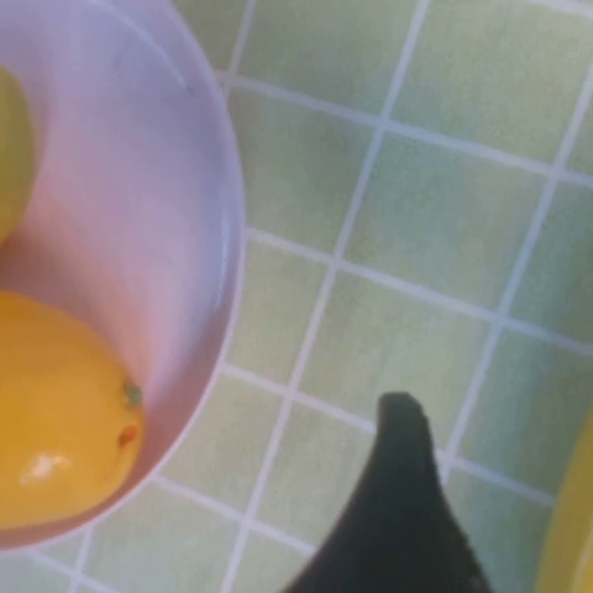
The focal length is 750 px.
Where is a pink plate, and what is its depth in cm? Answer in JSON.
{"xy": [127, 241], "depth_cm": 24.3}
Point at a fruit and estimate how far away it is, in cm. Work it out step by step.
Location: (35, 410)
Edge pixels: (33, 302), (33, 523)
Size in pixels = 523 − 302 = 221 px
Real size ≈ 6.2 cm
Depth = focal length × real size / size in pixels = 750 × 6.2 / 221 = 21.0 cm
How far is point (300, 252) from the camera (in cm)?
22.7
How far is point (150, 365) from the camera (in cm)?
24.1
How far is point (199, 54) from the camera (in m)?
0.227
